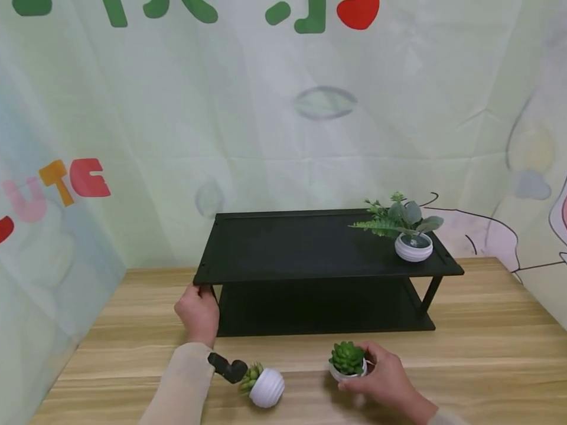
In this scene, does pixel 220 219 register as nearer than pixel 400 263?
No

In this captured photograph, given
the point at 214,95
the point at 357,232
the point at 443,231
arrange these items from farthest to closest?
the point at 443,231 > the point at 357,232 > the point at 214,95

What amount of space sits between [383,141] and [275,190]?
25.0 cm

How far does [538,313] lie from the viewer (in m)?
0.613

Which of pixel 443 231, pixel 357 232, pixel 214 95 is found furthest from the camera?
pixel 443 231

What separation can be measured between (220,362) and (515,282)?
0.703 metres

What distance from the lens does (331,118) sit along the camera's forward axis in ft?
1.817

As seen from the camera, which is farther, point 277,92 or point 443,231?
point 443,231

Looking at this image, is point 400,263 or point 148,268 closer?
point 400,263

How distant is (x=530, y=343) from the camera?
1.821 ft

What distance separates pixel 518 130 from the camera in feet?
1.918

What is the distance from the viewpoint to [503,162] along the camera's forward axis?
2.045 feet

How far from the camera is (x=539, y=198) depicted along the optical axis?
619mm

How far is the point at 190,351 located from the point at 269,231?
28.4 centimetres

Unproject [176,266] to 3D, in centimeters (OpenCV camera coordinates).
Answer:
(-27.8, 15.7, 75.2)

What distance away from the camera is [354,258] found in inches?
21.77

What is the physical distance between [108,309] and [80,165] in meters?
0.358

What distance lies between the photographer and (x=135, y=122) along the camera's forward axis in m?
0.539

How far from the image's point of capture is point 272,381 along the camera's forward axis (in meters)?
0.468

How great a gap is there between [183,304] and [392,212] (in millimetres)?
395

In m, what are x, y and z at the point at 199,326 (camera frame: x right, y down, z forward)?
(-0.131, 0.199, 0.456)

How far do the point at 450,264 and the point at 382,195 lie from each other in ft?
0.693

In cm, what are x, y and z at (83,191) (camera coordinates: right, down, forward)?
(-41.8, -4.8, 60.9)
